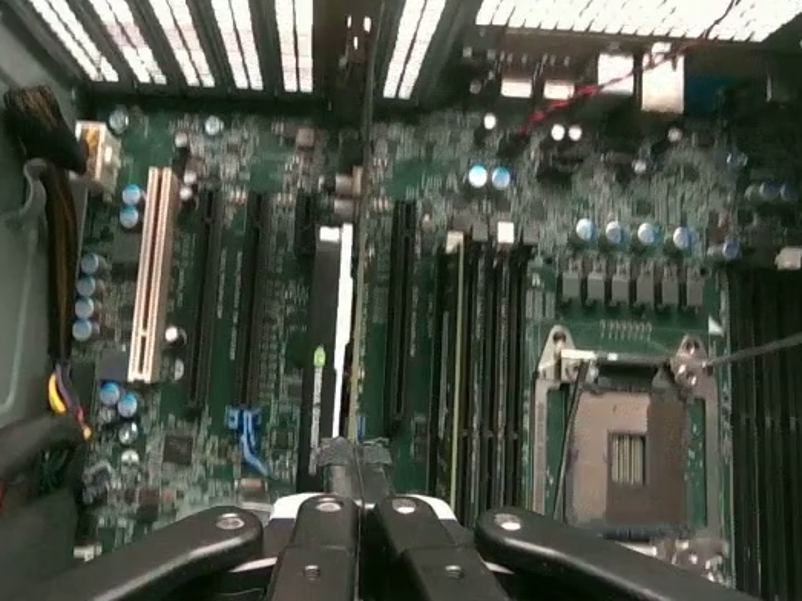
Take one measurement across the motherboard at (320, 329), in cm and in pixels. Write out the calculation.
True size ≈ 27.1 cm
Edge pixels: (74, 329), (726, 329)
Size in the image = 726 - 74 = 652 px
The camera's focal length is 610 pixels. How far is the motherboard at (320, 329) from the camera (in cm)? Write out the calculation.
Distance = focal length * true size / size in the image = 610 * 27.1 / 652 = 25.4 cm
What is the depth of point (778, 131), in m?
0.265
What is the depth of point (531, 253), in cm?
24.4
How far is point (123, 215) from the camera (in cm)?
25.1
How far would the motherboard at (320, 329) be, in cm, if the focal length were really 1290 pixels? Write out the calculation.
Distance = focal length * true size / size in the image = 1290 * 27.1 / 652 = 53.6 cm
